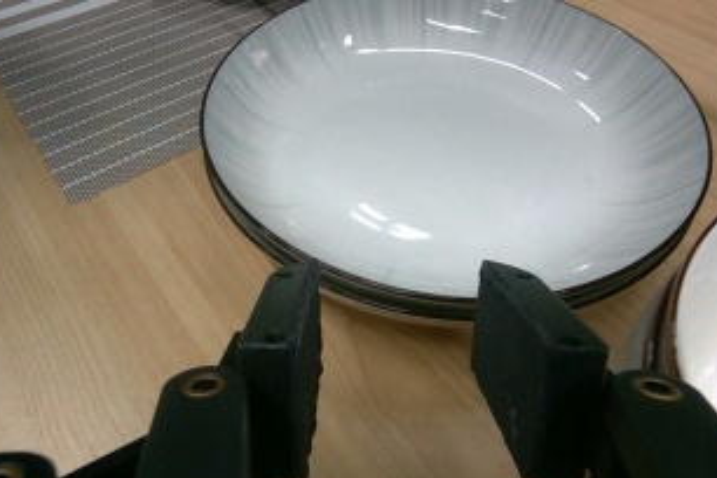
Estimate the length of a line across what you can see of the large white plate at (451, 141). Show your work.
Physical size: about 16.4 cm
Edge pixels: (205, 160), (711, 160)
Size in the image = 711 - 205 = 506 px
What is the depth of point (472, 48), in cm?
23.9
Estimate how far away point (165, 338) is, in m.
0.174
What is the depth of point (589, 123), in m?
0.210
